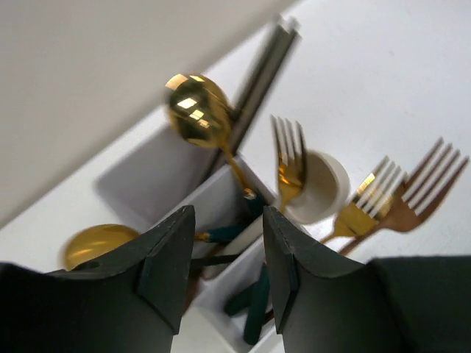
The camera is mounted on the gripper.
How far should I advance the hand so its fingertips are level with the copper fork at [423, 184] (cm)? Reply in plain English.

The fingertips would come level with the copper fork at [423, 184] after a forward move of 2.3 cm.

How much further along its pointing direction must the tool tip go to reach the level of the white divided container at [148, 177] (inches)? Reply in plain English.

To be level with the white divided container at [148, 177], the gripper must still advance 2.4 in.

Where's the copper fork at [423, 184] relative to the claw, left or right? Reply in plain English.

Relative to the end effector, the copper fork at [423, 184] falls on the right.

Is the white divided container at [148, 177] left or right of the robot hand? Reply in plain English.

To line up with the white divided container at [148, 177], the gripper must shift left.

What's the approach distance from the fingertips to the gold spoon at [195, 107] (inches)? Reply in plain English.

For the fingertips to be even with the gold spoon at [195, 107], the arm must advance 2.4 in.

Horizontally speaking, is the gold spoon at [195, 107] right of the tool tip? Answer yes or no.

no

